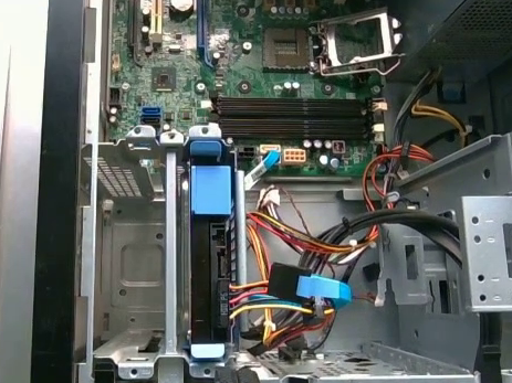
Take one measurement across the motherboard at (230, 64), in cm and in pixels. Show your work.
True size ≈ 20.0 cm
Endpoints: (110, 64), (331, 64)
Size in the image = 331 - 110 = 221 px
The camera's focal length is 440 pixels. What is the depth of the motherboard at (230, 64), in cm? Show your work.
Depth = focal length × true size / size in the image = 440 × 20.0 / 221 = 39.8 cm
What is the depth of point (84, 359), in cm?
21.0
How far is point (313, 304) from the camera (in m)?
0.224
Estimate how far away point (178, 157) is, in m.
0.246
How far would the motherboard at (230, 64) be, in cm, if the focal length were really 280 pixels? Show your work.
Depth = focal length × true size / size in the image = 280 × 20.0 / 221 = 25.3 cm
